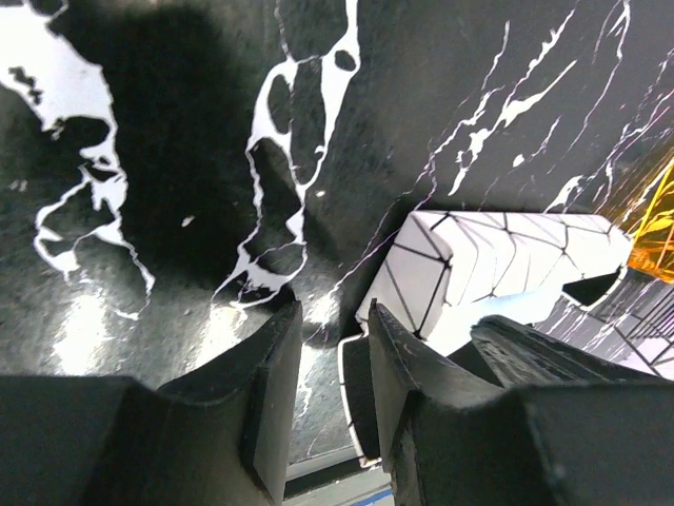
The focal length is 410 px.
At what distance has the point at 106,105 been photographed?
8.2 cm

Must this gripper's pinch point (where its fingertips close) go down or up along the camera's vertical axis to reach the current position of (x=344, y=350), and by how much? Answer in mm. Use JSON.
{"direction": "down", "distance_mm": 22}

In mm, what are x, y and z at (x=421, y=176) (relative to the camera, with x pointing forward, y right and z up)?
(143, 29, 28)

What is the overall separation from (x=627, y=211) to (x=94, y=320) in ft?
0.990

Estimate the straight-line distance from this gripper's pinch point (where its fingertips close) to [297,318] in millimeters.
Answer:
15

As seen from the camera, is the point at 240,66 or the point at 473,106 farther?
the point at 473,106

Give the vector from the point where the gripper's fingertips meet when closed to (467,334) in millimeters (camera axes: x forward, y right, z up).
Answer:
(20, 55, -13)

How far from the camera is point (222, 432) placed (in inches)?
2.48

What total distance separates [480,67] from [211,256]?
10.0cm

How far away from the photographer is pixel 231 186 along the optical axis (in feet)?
0.352

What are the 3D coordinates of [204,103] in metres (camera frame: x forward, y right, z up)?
(0.091, -0.030, 0.034)

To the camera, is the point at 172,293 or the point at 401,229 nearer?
the point at 172,293

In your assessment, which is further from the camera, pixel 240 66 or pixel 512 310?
pixel 512 310

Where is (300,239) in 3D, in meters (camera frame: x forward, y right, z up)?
(0.132, -0.012, 0.005)

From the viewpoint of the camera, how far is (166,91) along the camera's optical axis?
3.38 inches

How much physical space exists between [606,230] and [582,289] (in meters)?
0.045

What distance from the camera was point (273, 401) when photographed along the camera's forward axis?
0.352 feet

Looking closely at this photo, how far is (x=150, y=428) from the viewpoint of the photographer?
46 millimetres

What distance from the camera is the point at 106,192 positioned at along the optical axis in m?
0.092

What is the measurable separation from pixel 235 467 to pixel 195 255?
2.41 inches

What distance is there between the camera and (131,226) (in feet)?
0.327

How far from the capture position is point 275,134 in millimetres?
105

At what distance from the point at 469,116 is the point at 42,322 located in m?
0.139

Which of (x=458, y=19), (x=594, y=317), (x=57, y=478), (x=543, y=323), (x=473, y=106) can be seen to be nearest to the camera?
(x=57, y=478)

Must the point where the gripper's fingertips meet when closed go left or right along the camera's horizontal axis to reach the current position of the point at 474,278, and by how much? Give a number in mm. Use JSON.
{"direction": "right", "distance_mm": 48}

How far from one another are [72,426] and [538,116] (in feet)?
0.565

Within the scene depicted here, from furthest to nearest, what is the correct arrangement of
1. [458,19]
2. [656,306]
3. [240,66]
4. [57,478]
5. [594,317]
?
[656,306] → [594,317] → [458,19] → [240,66] → [57,478]
